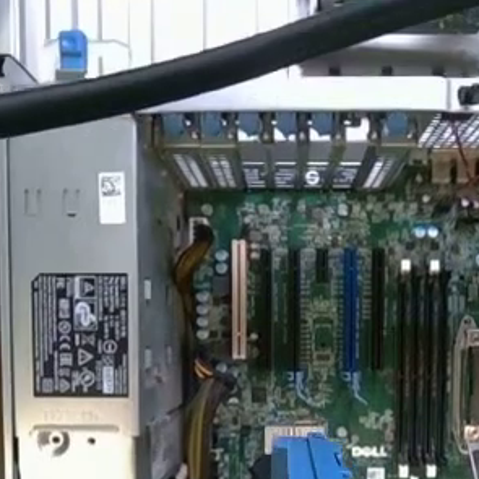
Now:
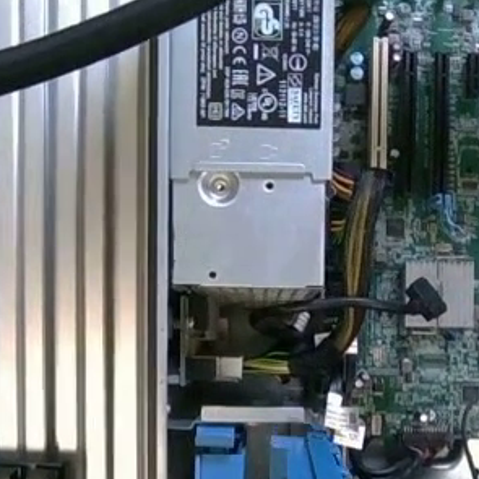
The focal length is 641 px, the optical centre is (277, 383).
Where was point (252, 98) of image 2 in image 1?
[75, 375]
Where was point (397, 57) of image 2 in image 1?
[254, 255]
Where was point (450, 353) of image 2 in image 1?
out of view
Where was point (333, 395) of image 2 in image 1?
out of view
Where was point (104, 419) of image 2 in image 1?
out of view
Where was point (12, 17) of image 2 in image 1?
out of view
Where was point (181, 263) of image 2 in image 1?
out of view
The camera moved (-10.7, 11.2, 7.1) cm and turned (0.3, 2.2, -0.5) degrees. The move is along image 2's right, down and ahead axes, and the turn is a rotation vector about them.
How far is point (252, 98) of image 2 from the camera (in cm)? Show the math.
Same point in image 1: (75, 375)
Lens distortion: small
Corrected for the turn = (75, 375) rotated by (-0.3, -2.2, 0.5) degrees = (48, 376)
Disparity in y = 376 − 98 = 278 px
Pixels from centre = 376 − 383 = -7 px
Depth = (focal length × move down − pixels from centre × move ahead) ÷ disparity = (641 × 11.2 − (-7) × 7.1) ÷ 278 = (7179.2 − (-49.7)) ÷ 278 = 7228.9 ÷ 278 = 26.0 cm
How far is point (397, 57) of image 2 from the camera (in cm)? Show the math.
Same point in image 1: (254, 255)
Lens distortion: small
Corrected for the turn = (254, 255) rotated by (-0.3, -2.2, 0.5) degrees = (230, 258)
Disparity in y = 258 − 57 = 201 px
Pixels from centre = 258 − 383 = -125 px
Depth = (focal length × move down − pixels from centre × move ahead) ÷ disparity = (641 × 11.2 − (-125) × 7.1) ÷ 201 = (7179.2 − (-887.5)) ÷ 201 = 8066.7 ÷ 201 = 40.1 cm
